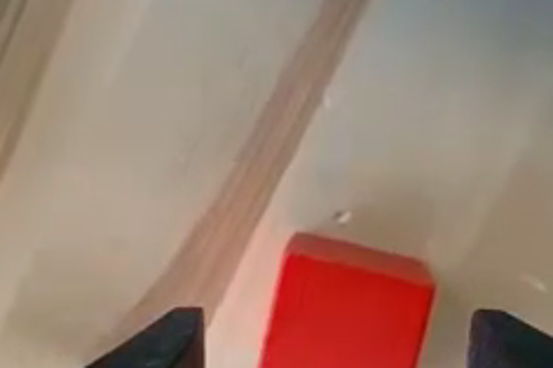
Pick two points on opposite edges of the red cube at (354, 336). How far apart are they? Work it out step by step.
Physical span: about 2.8 cm
Edges: (271, 316), (419, 353)
Span in pixels = sqrt((419 - 271)^2 + (353 - 316)^2) = 153 px
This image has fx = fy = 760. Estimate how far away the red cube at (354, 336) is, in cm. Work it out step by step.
Depth = focal length * physical span / span in pixels = 760 * 2.8 / 153 = 13.9 cm
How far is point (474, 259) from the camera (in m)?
0.164
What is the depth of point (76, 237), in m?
0.173
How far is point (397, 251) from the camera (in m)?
0.166
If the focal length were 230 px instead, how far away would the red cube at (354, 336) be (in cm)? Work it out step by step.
Depth = focal length * physical span / span in pixels = 230 * 2.8 / 153 = 4.2 cm
